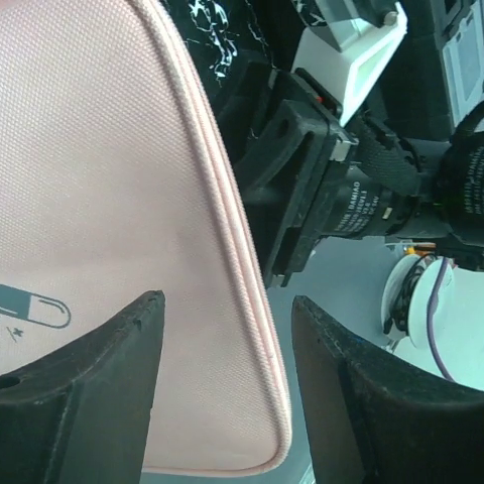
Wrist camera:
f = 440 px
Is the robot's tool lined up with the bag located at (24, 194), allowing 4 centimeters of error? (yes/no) No.
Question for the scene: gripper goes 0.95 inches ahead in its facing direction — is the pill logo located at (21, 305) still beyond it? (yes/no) Yes.
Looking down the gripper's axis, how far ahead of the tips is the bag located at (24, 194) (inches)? In the pointing direction, the distance still to close between the jaws and the bag located at (24, 194) is 2.2 inches.
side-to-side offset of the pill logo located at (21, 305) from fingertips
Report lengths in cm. The lateral offset of the pill logo located at (21, 305) from the gripper fingertips is 10.7 centimeters to the left.
